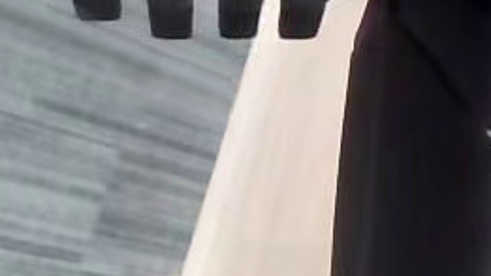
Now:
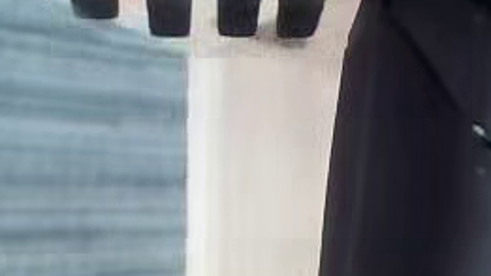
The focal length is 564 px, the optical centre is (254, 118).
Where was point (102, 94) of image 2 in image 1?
out of view
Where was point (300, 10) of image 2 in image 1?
on the gripper
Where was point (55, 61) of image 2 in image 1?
out of view
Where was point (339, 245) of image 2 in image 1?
on the gripper
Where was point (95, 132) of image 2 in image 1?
out of view
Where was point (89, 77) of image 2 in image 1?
out of view
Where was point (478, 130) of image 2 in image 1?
on the gripper
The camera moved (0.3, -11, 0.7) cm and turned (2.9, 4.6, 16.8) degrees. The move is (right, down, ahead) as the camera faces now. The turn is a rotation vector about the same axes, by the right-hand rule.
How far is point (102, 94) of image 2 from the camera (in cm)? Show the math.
In image 1: out of view, so can't triangulate
Depth ~ 67.0 cm
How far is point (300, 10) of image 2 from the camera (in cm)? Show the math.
In image 1: it moves with the camera, so can't triangulate
Depth ~ 12.8 cm
